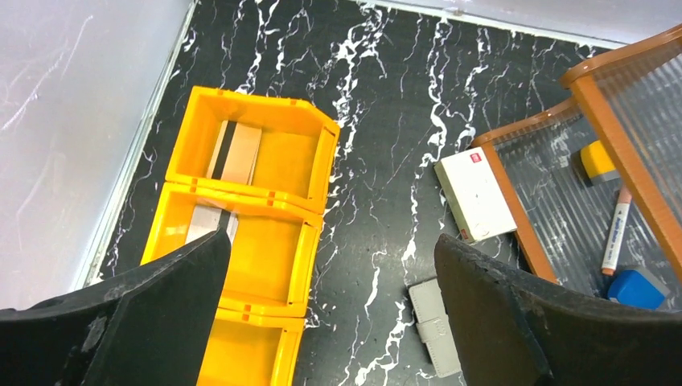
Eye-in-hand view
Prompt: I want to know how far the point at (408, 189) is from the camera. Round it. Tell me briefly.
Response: The estimated depth of the point at (408, 189) from the camera is 46 cm.

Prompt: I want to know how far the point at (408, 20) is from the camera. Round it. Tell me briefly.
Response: The estimated depth of the point at (408, 20) from the camera is 52 cm.

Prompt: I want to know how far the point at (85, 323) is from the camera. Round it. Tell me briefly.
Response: The estimated depth of the point at (85, 323) from the camera is 6 cm.

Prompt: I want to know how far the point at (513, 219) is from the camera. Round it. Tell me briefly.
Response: The estimated depth of the point at (513, 219) from the camera is 42 cm.

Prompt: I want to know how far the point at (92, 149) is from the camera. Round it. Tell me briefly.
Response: The estimated depth of the point at (92, 149) from the camera is 43 cm.

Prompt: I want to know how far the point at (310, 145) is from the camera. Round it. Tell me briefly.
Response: The estimated depth of the point at (310, 145) from the camera is 47 cm.

